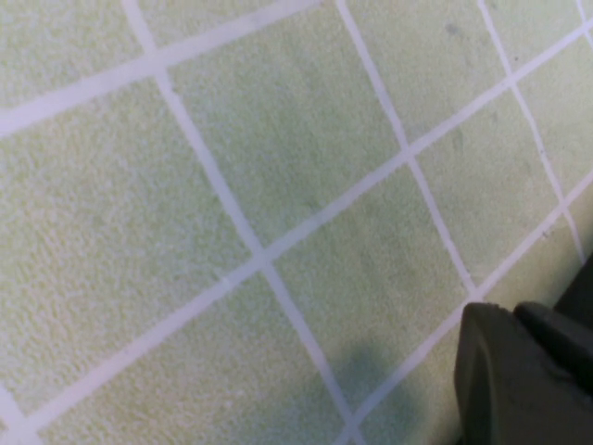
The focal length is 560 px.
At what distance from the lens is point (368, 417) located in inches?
7.59

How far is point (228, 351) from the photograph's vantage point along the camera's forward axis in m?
0.168

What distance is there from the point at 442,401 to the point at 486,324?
12.2cm

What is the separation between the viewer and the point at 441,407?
21.1 centimetres

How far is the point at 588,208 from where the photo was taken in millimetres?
277

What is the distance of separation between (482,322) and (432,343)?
11.4 cm

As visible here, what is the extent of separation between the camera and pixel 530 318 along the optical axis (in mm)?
104

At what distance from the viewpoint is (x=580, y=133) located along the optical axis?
0.278 metres

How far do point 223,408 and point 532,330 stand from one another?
9.7cm

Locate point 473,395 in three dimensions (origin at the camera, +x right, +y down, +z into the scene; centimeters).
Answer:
(3.2, 2.9, 10.2)

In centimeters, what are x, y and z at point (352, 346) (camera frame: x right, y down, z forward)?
(2.0, 3.8, 19.2)

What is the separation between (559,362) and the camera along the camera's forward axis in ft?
0.294

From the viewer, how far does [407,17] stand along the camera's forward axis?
21.9 cm

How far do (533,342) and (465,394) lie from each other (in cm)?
2.0

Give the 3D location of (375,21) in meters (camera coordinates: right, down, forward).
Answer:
(0.031, -0.079, 0.211)

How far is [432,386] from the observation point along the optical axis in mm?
210
